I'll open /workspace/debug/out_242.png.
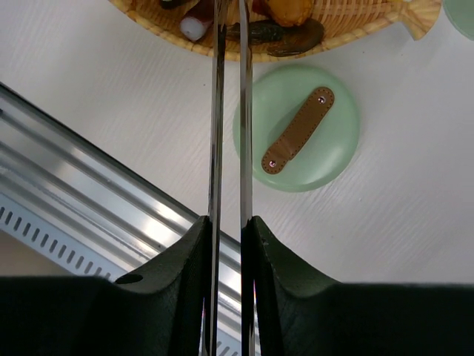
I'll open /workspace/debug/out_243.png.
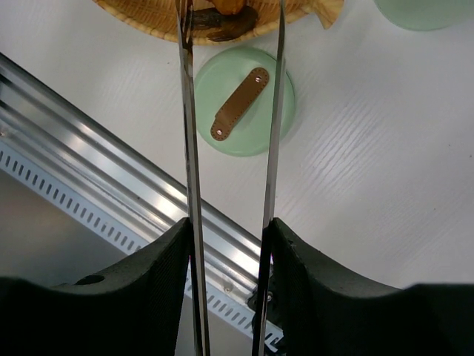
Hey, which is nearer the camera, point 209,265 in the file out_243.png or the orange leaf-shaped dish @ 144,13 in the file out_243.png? That would be the orange leaf-shaped dish @ 144,13 in the file out_243.png.
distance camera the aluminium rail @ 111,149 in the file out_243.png That's 0.35m.
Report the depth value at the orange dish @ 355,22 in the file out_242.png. 0.21m.
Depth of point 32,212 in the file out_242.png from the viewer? Close to 0.30m.
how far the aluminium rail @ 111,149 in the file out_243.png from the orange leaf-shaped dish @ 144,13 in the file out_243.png Looks like 0.16m.
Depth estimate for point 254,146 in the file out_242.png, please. 0.25m or so.
